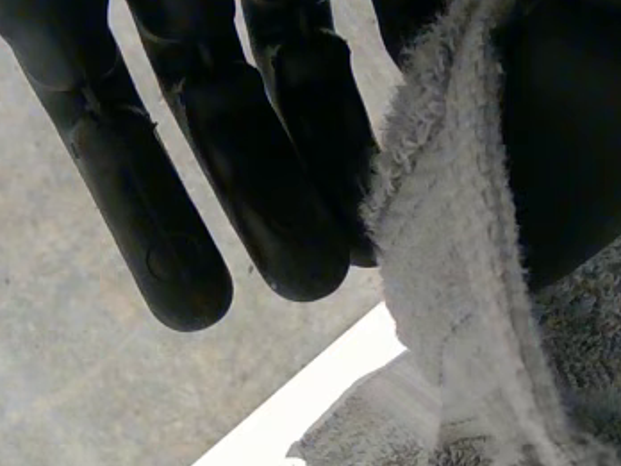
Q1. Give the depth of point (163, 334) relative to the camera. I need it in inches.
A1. 24.5in

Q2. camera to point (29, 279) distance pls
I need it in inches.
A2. 23.9in

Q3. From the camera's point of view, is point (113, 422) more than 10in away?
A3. yes

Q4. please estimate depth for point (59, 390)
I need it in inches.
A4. 23.9in

